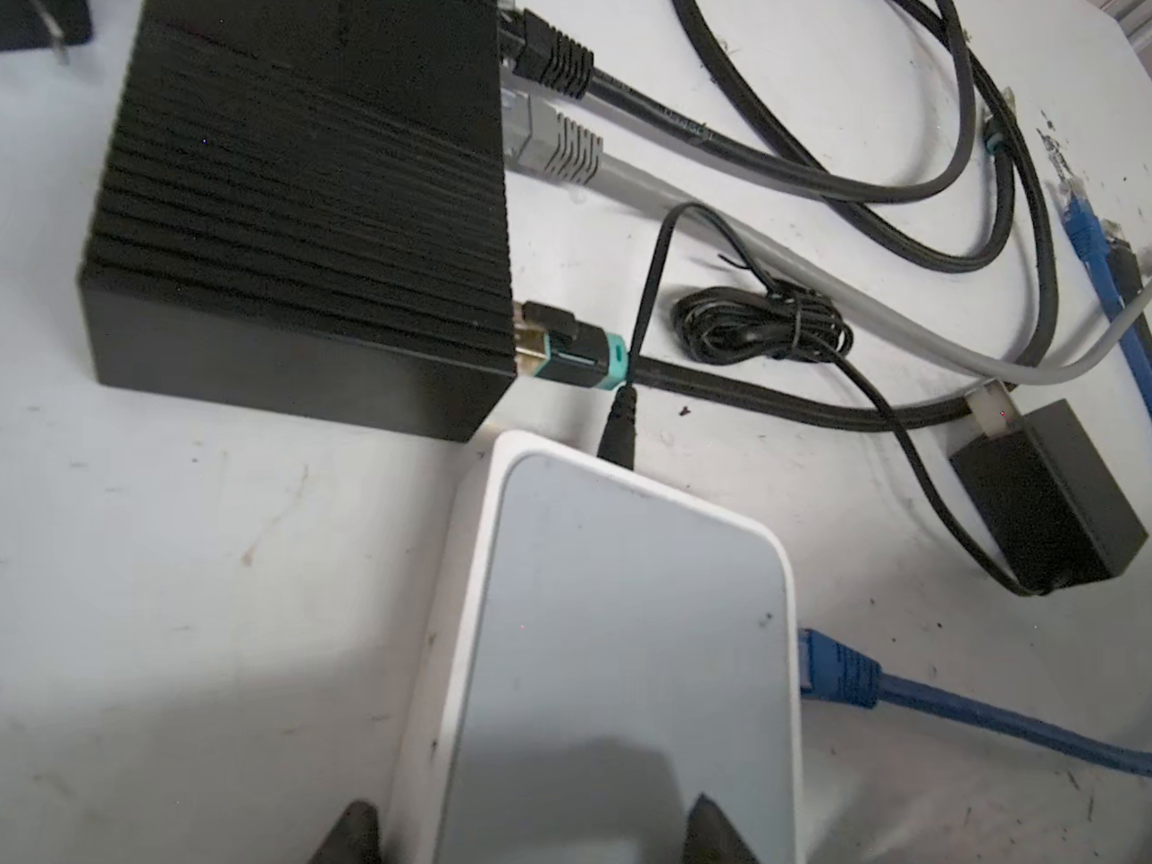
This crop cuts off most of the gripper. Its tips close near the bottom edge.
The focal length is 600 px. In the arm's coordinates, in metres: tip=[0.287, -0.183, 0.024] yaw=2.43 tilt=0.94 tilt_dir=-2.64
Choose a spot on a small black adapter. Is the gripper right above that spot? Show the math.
Small black adapter: at (1054, 507)
Where the gripper would land: (523, 833)
Gap right in the image: about 0.177 m
Gap up in the image: about 0.075 m
Image right, in the arm's axes = (cos(yaw), sin(yaw)) = (cos(2.43), sin(2.43)) = (-0.757, 0.653)
Image up, in the arm's axes = (-sin(yaw), cos(yaw)) = (-0.653, -0.757)
Move = gap right * image right + gap up * image up = 0.177 * (-0.757, 0.653) + 0.075 * (-0.653, -0.757) = (-0.183, 0.059) m
Goal = tip + move = (0.287, -0.183) + (-0.183, 0.059) = (0.104, -0.124) m
Length of the move = sqrt((-0.183)^2 + 0.059^2) = 0.192 m
Lined up (within 0.02 m)? 0.192 >= 0.02, so no
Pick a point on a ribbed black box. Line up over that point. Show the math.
Ribbed black box: at (297, 268)
Where the gripper would land: (523, 833)
Gap right in the image: about -0.045 m
Gap up in the image: about 0.076 m
Image right, in the arm's axes = (cos(yaw), sin(yaw)) = (cos(2.43), sin(2.43)) = (-0.757, 0.653)
Image up, in the arm's axes = (-sin(yaw), cos(yaw)) = (-0.653, -0.757)
Move = gap right * image right + gap up * image up = -0.045 * (-0.757, 0.653) + 0.076 * (-0.653, -0.757) = (-0.016, -0.087) m
Goal = tip + move = (0.287, -0.183) + (-0.016, -0.087) = (0.271, -0.270) m
Length of the move = sqrt((-0.016)^2 + (-0.087)^2) = 0.088 m
Lined up already (within 0.02 m)? 0.088 >= 0.02, so no
